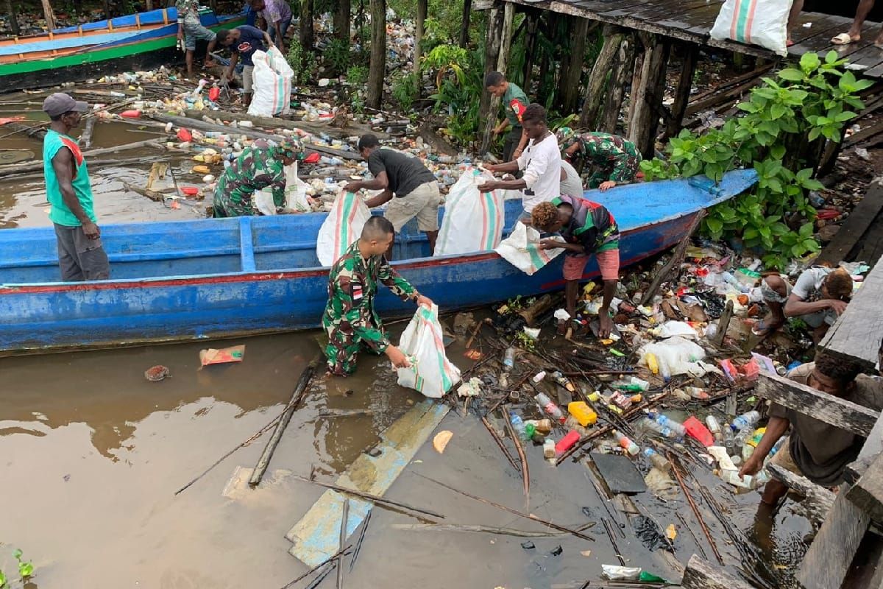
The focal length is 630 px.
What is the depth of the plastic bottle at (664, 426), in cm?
487.1
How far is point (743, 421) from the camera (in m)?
4.86
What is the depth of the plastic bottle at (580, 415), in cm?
495.7
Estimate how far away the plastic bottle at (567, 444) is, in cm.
473.0
